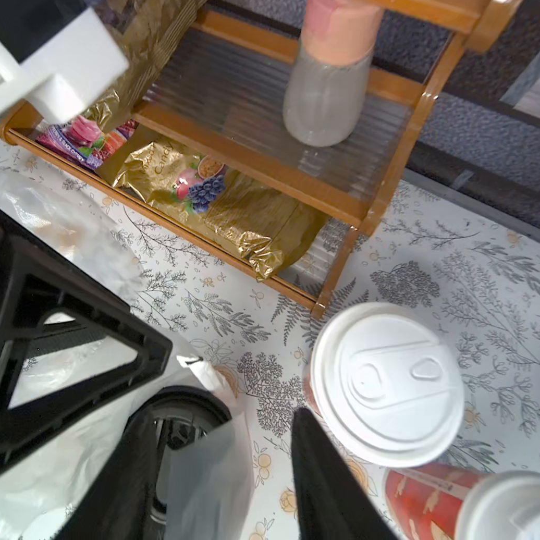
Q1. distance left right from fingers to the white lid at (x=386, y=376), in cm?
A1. About 9.9 cm to the right.

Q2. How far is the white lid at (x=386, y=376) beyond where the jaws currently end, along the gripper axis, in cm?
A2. About 9.0 cm, forward only.

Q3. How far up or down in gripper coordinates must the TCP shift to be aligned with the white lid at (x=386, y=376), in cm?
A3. The gripper should go 7.9 cm down.

